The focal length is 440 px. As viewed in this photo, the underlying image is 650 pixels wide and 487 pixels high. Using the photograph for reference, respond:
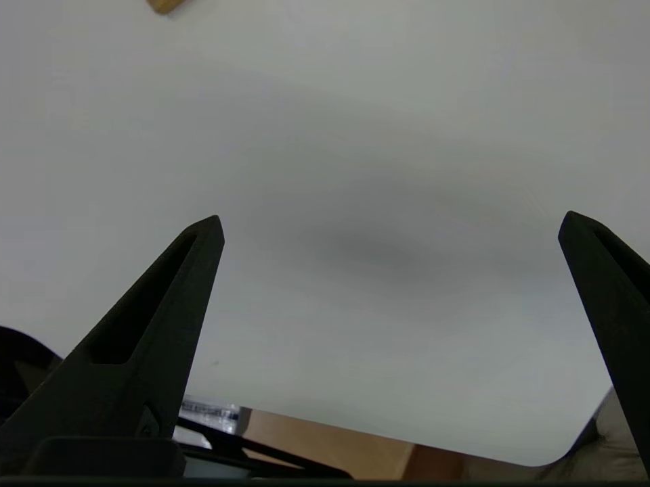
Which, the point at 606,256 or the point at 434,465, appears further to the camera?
the point at 434,465

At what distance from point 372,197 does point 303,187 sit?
0.05 metres

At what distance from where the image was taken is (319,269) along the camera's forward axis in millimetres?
335

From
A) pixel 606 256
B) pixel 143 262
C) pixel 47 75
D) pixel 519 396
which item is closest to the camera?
pixel 606 256

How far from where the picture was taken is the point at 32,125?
299mm

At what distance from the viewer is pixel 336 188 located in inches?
12.31

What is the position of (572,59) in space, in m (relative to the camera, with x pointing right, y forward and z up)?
(0.164, 0.280, 0.122)

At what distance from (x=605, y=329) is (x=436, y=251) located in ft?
0.77

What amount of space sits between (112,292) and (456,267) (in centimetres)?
26.5

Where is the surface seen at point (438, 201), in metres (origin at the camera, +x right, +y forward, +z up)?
(0.083, 0.315, 0.031)

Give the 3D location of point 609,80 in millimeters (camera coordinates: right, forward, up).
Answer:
(193, 285, 111)

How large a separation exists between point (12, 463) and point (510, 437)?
42.1 cm

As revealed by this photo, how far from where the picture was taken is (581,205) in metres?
0.32

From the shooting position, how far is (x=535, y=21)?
0.27 metres

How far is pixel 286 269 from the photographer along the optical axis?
0.34 metres

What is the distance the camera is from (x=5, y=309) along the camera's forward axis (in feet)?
1.14

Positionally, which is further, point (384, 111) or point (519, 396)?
point (519, 396)

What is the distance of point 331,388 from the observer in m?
0.37

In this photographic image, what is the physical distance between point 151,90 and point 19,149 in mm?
100

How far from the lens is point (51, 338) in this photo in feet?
1.17

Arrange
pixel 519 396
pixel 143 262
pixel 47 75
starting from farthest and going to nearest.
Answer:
pixel 519 396 > pixel 143 262 > pixel 47 75

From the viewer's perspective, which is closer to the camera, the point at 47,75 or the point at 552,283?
the point at 47,75

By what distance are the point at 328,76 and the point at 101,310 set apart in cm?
24.6
